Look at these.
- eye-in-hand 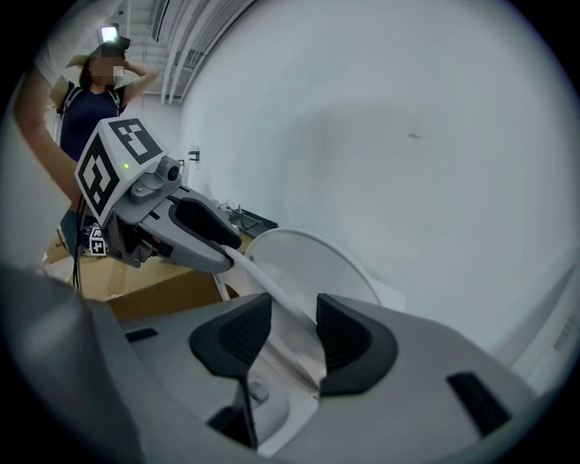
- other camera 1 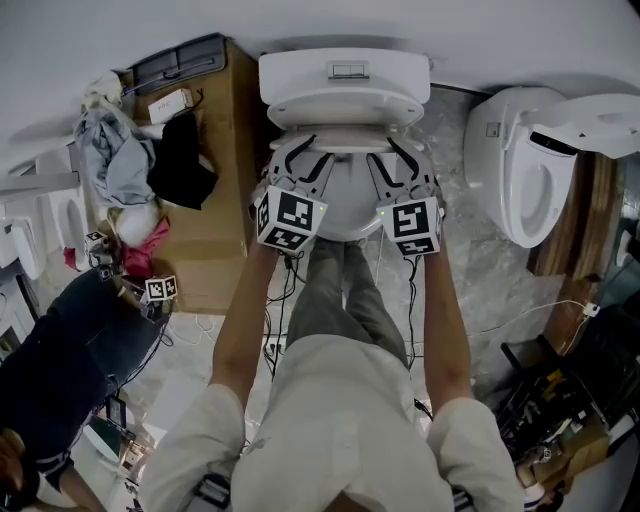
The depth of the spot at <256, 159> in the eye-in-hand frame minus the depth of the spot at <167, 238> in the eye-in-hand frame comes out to 49.6cm.
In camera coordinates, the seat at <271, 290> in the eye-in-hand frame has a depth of 10.7cm.
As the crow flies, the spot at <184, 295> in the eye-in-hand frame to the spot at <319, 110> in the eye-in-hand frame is 70.0cm.
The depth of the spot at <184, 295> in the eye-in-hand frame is 31.7cm.
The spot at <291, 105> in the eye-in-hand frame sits 40.3cm from the camera.
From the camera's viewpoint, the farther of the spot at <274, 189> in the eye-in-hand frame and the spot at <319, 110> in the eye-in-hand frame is the spot at <274, 189> in the eye-in-hand frame.
